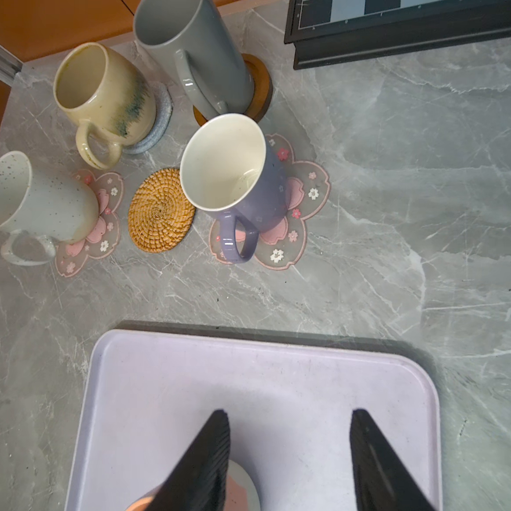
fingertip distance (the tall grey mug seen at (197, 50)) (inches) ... 12.2
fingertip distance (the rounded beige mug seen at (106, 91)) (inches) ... 15.4
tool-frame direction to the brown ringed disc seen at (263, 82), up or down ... up
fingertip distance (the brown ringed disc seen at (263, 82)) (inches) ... 14.6
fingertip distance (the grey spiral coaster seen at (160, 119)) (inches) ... 17.2
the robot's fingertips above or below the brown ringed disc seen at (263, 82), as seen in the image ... below
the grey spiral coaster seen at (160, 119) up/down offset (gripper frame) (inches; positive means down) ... -2.5
